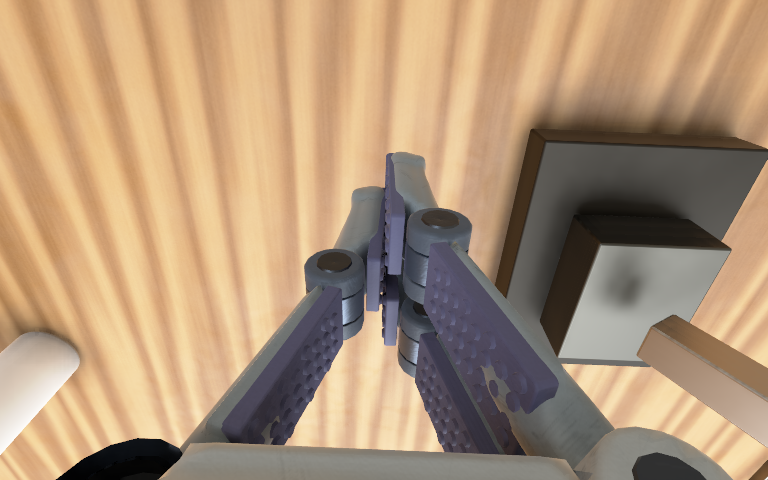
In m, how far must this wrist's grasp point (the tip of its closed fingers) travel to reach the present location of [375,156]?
0.192

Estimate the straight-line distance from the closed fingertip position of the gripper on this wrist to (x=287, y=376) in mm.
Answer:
70

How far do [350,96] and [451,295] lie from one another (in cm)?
24.9

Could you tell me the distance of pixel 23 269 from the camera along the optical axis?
376mm

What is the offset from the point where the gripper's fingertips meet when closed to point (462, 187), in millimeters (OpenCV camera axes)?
(66, -41, 193)

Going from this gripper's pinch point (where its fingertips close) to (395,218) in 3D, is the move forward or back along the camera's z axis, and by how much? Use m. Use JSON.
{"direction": "back", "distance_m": 0.038}

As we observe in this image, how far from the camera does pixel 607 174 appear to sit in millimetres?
278

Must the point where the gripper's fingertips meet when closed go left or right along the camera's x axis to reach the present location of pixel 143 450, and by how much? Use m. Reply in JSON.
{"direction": "left", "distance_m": 0.033}

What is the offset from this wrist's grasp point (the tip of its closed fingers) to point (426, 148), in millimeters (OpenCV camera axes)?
(34, -70, 176)

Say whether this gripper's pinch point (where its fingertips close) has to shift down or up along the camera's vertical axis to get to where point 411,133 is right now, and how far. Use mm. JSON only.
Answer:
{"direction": "up", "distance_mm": 80}

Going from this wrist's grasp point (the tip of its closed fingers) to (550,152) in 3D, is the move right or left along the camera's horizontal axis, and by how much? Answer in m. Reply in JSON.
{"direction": "right", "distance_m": 0.117}

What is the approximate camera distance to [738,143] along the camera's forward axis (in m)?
0.279

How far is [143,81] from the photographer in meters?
0.285

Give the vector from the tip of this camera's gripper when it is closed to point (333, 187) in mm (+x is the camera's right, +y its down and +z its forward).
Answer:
(-43, -41, 195)

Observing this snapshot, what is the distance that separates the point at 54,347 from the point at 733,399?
582mm

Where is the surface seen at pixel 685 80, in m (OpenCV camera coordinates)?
(0.219, -0.116, 0.278)

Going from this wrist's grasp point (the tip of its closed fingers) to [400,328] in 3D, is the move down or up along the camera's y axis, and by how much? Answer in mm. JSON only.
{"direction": "down", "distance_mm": 27}

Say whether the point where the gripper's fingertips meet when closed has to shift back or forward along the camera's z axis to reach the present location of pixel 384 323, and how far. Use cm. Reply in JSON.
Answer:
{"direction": "back", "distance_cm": 1.9}

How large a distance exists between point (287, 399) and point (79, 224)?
15.14 inches

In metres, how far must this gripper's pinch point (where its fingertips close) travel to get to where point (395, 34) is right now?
0.195
